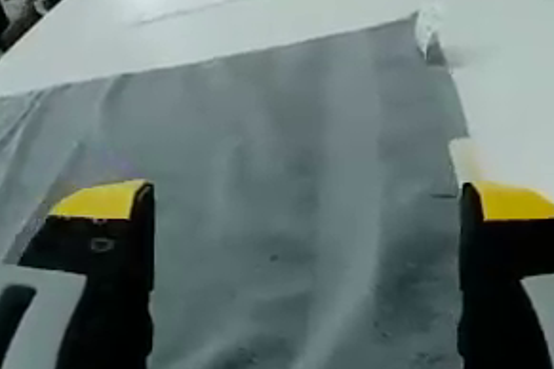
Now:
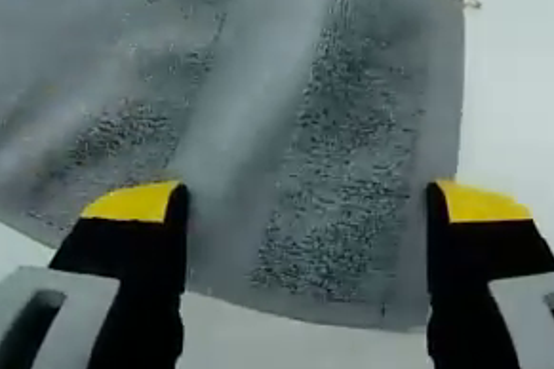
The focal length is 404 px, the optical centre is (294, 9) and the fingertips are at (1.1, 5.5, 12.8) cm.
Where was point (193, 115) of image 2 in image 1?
[301, 335]
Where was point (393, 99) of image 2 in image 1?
[438, 298]
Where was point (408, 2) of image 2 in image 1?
[440, 228]
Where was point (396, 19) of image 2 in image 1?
[432, 244]
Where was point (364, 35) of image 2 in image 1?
[410, 261]
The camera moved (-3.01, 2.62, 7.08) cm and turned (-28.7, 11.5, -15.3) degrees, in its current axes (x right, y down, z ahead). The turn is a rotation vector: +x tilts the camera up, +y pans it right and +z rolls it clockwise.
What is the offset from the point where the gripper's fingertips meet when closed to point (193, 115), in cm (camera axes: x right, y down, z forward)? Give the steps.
Same point in image 1: (301, 335)
Lens distortion: too large to triangulate
Depth by eye ≈ 13.5 cm
Right of the camera ≈ -3.6 cm
Down from the camera ≈ 3.7 cm
From the fingertips = (right, down, depth) - fingertips = (-3.6, 3.7, 13.5) - (1.1, 5.5, 12.8) = (-4.7, -1.8, 0.7) cm
Would closing now pinch that exact spot? no
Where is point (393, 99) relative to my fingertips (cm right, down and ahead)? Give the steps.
Same point in image 1: (438, 298)
Lens distortion: too large to triangulate
Depth by eye ≈ 13.8 cm
Right of the camera ≈ 3.5 cm
Down from the camera ≈ 3.2 cm
From the fingertips = (right, down, depth) - fingertips = (3.5, 3.2, 13.8) - (1.1, 5.5, 12.8) = (2.4, -2.3, 1.0) cm
Would closing now pinch that exact spot? no
